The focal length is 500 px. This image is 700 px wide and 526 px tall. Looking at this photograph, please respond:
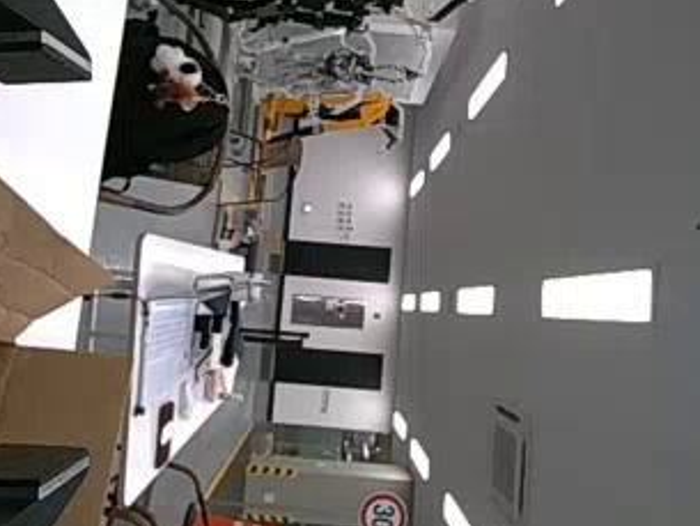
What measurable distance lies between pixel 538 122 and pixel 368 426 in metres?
5.843

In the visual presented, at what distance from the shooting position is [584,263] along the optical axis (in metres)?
3.223

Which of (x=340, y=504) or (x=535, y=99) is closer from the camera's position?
(x=535, y=99)

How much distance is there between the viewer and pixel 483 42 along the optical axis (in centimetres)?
587.8

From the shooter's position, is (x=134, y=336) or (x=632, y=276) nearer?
(x=134, y=336)

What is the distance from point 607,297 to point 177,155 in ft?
8.324

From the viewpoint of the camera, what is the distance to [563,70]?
3.787 m

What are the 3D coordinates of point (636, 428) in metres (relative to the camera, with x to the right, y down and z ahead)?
(1.443, 0.835, 2.539)

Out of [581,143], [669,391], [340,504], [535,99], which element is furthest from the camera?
[340,504]

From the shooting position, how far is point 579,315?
314.3 cm

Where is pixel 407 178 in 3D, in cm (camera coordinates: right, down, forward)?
(94.1, -141.3, 830.9)

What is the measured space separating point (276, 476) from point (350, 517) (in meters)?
1.265

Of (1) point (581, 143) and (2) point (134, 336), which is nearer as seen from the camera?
(2) point (134, 336)

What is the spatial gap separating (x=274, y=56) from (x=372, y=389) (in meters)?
5.536

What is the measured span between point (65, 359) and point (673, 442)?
2.666 meters

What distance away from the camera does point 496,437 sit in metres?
4.297

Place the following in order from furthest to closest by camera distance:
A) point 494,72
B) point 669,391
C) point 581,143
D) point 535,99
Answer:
point 494,72 > point 535,99 > point 581,143 > point 669,391

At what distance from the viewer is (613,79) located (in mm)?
3086

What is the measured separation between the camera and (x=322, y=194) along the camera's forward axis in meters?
8.221

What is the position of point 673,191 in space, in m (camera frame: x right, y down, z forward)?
(1.562, -0.345, 2.447)

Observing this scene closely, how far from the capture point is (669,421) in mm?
2327

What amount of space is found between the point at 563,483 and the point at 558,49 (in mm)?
3143

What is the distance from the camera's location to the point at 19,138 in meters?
0.453
